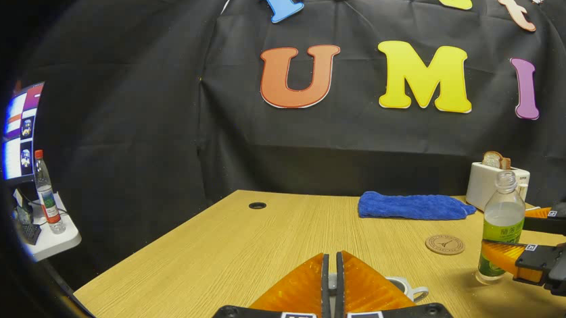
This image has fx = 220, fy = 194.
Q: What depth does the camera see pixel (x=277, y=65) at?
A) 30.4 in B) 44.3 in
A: A) 30.4 in
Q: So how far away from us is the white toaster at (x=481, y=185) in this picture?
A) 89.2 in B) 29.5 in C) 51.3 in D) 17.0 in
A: D) 17.0 in
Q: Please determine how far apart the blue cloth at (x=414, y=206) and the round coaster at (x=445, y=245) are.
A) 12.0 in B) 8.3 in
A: B) 8.3 in
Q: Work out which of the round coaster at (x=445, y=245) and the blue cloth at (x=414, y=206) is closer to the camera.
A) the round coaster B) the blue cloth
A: A) the round coaster
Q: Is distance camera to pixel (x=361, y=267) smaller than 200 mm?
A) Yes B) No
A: A) Yes
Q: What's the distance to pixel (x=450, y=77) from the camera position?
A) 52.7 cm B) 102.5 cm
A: A) 52.7 cm
